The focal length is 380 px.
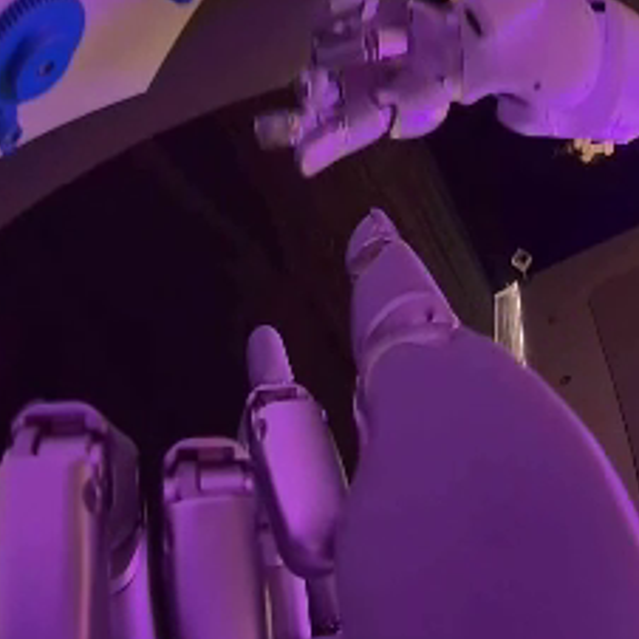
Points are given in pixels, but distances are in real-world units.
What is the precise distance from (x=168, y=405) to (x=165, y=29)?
45.2 centimetres

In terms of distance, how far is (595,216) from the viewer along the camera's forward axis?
2554 mm

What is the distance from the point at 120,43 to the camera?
23.2cm

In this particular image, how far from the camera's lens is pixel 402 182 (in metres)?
1.97

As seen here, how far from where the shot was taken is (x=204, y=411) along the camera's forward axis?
642 mm

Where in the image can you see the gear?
(32,29)

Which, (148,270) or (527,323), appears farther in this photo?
(527,323)

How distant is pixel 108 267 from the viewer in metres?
0.58

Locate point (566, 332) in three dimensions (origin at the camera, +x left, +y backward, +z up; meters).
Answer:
(-1.640, -2.210, -0.013)

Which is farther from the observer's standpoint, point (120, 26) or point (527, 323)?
point (527, 323)

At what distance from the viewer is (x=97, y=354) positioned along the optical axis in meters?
0.52

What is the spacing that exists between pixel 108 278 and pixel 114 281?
0.40 inches

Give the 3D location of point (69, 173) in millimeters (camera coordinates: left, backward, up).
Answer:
(243, -329, 121)

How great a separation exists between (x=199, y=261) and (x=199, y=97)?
1.079 ft

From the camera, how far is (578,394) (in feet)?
5.79

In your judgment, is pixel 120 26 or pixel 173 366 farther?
pixel 173 366

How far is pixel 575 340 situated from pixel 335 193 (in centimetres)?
180.7

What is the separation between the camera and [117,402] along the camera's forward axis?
0.52m
